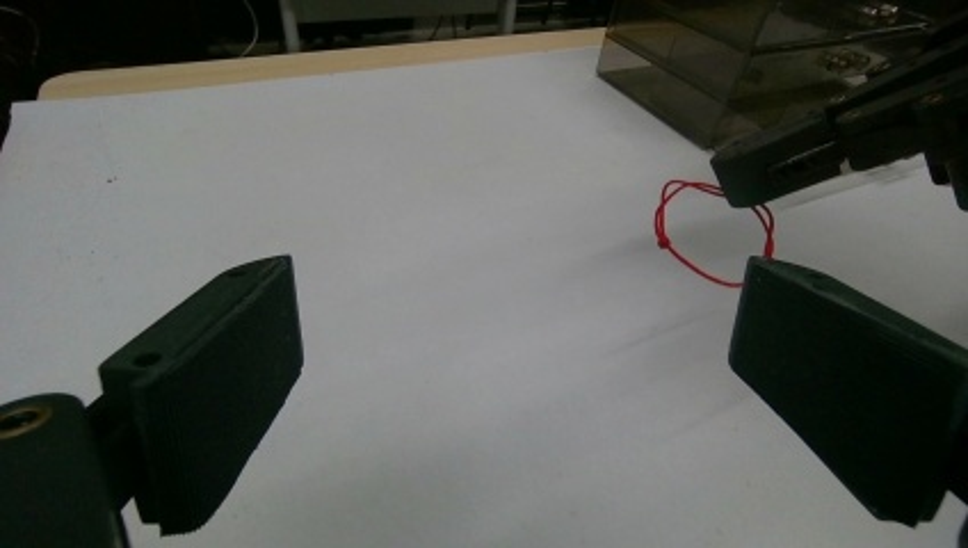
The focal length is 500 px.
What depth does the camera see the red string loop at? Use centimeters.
From the viewpoint of this photo, the red string loop is 31.1 cm away.
